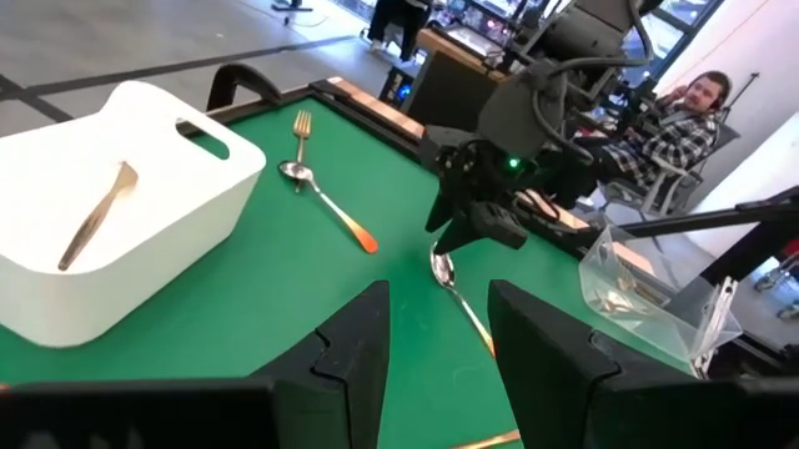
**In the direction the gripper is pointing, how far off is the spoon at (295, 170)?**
Approximately 15.5 in

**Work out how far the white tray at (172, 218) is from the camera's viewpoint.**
Approximately 10.1 in

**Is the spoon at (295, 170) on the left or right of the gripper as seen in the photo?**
Left

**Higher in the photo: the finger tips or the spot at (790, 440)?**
The finger tips

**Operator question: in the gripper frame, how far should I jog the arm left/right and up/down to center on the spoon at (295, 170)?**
Left by 5.7 in; down by 1.8 in

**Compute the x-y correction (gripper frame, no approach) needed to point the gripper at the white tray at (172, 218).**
Left by 6.2 in; down by 1.0 in

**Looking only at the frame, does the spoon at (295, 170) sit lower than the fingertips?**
No

